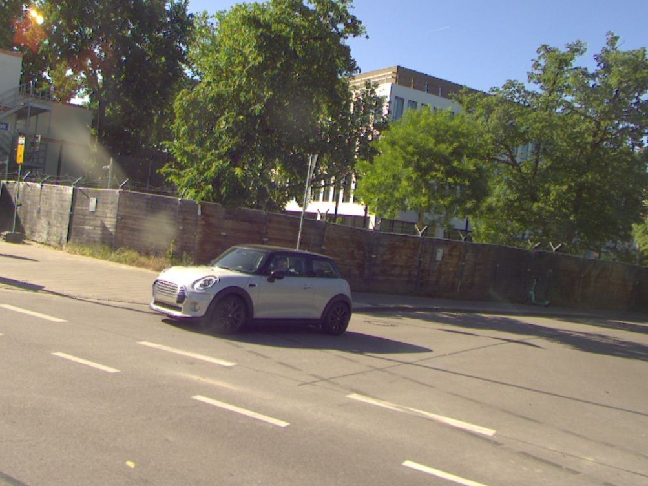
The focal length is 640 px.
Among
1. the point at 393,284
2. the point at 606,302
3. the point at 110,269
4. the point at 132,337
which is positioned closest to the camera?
the point at 132,337

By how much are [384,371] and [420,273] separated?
16.5m

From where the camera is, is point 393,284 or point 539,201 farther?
point 539,201

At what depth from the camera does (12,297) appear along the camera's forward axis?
34.7 feet

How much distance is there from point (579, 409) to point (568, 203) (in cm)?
2561

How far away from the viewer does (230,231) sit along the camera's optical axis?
1931cm

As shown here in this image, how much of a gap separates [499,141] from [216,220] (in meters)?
19.8

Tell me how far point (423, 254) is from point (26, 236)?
14.6 meters

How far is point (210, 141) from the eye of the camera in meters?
19.8

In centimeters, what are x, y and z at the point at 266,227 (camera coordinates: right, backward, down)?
(-185, -1999, -46)

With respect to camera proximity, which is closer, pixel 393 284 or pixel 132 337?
pixel 132 337

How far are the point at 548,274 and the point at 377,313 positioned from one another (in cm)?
1550

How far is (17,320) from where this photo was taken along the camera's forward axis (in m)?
8.34

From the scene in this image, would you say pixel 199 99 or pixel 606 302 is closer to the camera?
pixel 199 99

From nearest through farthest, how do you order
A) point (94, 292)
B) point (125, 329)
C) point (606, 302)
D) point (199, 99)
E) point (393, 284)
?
1. point (125, 329)
2. point (94, 292)
3. point (199, 99)
4. point (393, 284)
5. point (606, 302)

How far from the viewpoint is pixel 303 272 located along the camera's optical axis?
11.6 metres

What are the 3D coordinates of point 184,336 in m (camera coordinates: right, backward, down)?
(-2.06, -9.20, 1.32)

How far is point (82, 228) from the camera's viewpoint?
809 inches

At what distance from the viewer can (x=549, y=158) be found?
36.0m

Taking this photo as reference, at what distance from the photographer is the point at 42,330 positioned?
8.01 m

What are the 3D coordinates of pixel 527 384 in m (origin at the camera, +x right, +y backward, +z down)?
(2.84, -9.60, 1.93)

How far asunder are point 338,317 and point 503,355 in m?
3.16

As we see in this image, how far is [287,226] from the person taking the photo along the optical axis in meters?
20.5
